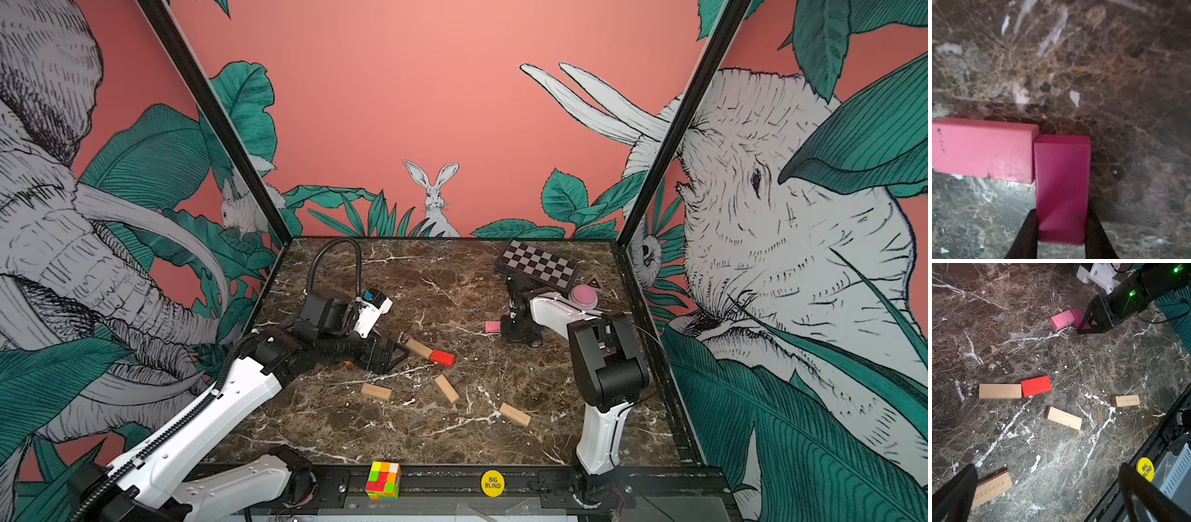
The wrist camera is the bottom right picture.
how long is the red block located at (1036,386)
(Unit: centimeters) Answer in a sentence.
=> The longest measurement of the red block located at (1036,386) is around 6.0cm.
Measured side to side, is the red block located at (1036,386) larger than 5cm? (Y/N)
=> N
